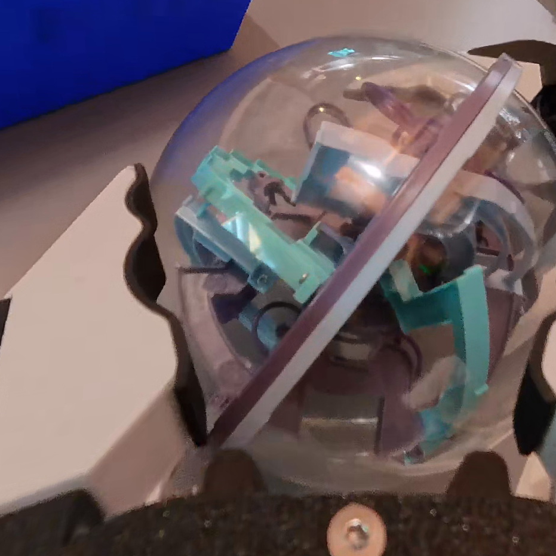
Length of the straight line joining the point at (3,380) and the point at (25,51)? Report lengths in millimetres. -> The distance separating the point at (3,380) and the point at (25,51) is roughly 193 mm.
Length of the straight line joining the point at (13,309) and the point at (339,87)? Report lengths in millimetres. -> The distance separating the point at (13,309) and the point at (339,87) is roughly 95 mm.
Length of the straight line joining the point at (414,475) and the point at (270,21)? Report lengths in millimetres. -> The distance separating the point at (414,475) and the point at (270,21) is roughly 342 mm.
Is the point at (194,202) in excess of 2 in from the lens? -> Yes
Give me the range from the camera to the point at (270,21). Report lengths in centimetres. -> The estimated depth of the point at (270,21) from the camera is 35.9 cm.
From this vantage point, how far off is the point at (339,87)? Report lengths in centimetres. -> The point at (339,87) appears at a camera distance of 13.3 cm.
